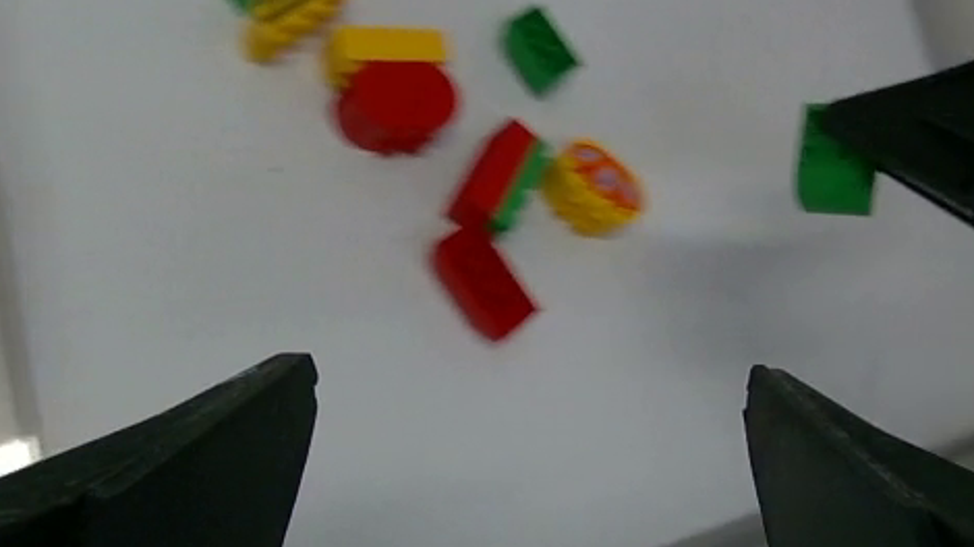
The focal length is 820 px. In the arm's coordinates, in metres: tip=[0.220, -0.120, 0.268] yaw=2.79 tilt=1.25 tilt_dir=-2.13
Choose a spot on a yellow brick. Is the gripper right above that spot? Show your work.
Yellow brick: at (353, 44)
Where the gripper would land: (238, 476)
Error right in the image ≈ 0.023 m
Error up in the image ≈ 0.215 m
Image right, in the arm's axes = (cos(yaw), sin(yaw)) = (cos(2.79), sin(2.79)) = (-0.939, 0.344)
Image up, in the arm's axes = (-sin(yaw), cos(yaw)) = (-0.344, -0.939)
Move = error right * image right + error up * image up = 0.023 * (-0.939, 0.344) + 0.215 * (-0.344, -0.939) = (-0.096, -0.194) m
New position = tip + move = (0.220, -0.120) + (-0.096, -0.194) = (0.124, -0.314) m
Length of the move = sqrt((-0.096)^2 + (-0.194)^2) = 0.216 m
Lined up (within 0.02 m)? 0.216 >= 0.02, so no
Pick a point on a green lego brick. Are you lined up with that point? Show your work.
Green lego brick: at (537, 52)
Where the gripper would land: (238, 476)
Error right in the image ≈ 0.141 m
Error up in the image ≈ 0.261 m
Image right, in the arm's axes = (cos(yaw), sin(yaw)) = (cos(2.79), sin(2.79)) = (-0.939, 0.344)
Image up, in the arm's axes = (-sin(yaw), cos(yaw)) = (-0.344, -0.939)
Move = error right * image right + error up * image up = 0.141 * (-0.939, 0.344) + 0.261 * (-0.344, -0.939) = (-0.222, -0.197) m
New position = tip + move = (0.220, -0.120) + (-0.222, -0.197) = (-0.002, -0.317) m
Length of the move = sqrt((-0.222)^2 + (-0.197)^2) = 0.297 m
Lined up (within 0.02 m)? 0.297 >= 0.02, so no
